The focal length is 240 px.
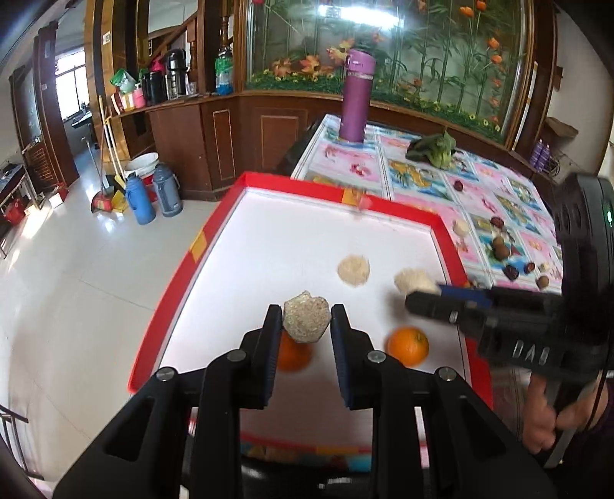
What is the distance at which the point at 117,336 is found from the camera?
0.826m

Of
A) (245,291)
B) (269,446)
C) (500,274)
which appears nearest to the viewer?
(269,446)

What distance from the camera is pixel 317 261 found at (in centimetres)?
22.5

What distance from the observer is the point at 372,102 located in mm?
1081

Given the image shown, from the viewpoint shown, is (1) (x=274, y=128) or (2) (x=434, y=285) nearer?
(2) (x=434, y=285)

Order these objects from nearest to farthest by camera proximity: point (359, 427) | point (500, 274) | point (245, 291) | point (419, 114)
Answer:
point (359, 427), point (245, 291), point (500, 274), point (419, 114)

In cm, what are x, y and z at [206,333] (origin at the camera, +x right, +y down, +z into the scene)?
(-7.5, 6.2, 16.3)

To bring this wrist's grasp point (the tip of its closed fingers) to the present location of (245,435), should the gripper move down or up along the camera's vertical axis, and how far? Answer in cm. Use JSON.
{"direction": "down", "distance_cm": 8.0}

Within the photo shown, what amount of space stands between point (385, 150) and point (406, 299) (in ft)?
1.455

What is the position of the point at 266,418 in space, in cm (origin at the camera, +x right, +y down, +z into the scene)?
(-2.5, 11.0, 12.6)

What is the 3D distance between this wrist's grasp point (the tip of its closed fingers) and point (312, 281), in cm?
7.9

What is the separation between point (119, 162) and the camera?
135.3cm

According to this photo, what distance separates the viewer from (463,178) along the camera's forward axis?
45.0 cm

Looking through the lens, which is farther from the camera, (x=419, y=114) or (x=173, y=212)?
(x=173, y=212)

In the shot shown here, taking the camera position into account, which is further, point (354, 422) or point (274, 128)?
point (274, 128)

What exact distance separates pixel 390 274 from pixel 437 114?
1404 mm

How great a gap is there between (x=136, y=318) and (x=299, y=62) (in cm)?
161.1

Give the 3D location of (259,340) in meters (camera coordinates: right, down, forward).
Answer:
(-0.018, 0.035, 0.088)

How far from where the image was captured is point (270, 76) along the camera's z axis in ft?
3.600

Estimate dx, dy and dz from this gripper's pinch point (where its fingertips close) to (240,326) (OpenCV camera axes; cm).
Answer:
(-4.9, 2.2, 4.0)

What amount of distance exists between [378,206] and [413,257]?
0.255 ft

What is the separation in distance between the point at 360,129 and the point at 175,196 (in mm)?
1334

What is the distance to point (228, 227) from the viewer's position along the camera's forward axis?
0.242 metres

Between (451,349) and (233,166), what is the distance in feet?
5.158

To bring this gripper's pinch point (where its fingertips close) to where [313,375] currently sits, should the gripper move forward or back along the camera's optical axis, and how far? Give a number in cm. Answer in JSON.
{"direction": "forward", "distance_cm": 2.0}

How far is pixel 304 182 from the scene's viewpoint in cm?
27.7

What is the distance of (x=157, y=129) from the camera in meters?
1.158
